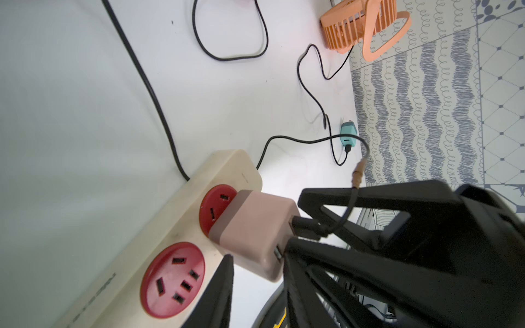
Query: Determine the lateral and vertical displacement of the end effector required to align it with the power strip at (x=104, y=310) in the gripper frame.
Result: Needs 7.3 cm to the left and 1.1 cm down to point at the power strip at (x=104, y=310).
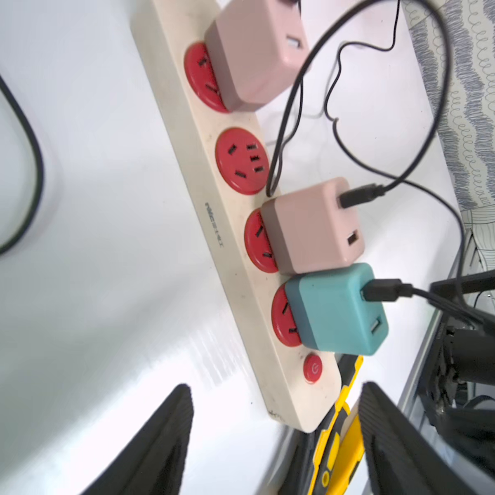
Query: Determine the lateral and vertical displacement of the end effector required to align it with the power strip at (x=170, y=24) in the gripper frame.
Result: Needs 5.3 cm to the left and 11.6 cm up to point at the power strip at (x=170, y=24).
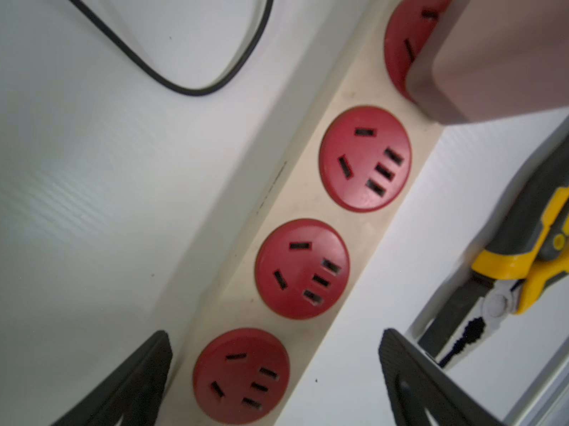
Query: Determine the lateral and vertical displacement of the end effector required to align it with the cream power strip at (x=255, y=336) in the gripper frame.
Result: Needs 0.8 cm to the left and 1.0 cm up to point at the cream power strip at (x=255, y=336).
